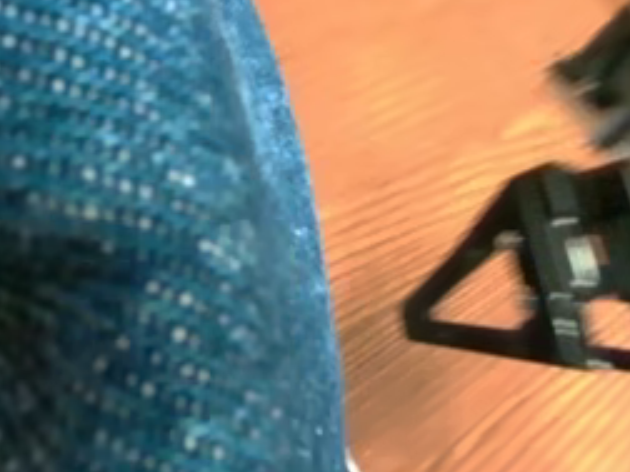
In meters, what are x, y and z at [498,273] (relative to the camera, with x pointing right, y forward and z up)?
(0.124, 0.583, -0.025)

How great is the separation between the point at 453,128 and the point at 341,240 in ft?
0.521

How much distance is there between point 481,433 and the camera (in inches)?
21.03

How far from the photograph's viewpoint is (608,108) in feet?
1.087

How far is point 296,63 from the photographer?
1.844 ft

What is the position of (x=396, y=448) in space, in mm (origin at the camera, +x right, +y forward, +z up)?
(46, 494, -124)

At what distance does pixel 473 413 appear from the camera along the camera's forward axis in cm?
53.7

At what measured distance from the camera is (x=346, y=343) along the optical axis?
0.500 meters

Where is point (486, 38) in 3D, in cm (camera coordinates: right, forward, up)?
(14.1, 69.3, 16.6)

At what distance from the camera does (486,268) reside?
1.914 feet

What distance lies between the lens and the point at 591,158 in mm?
706

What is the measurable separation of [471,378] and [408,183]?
0.452ft

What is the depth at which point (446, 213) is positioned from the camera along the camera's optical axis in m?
0.590

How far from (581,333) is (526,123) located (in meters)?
0.427

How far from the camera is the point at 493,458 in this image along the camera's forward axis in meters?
0.533
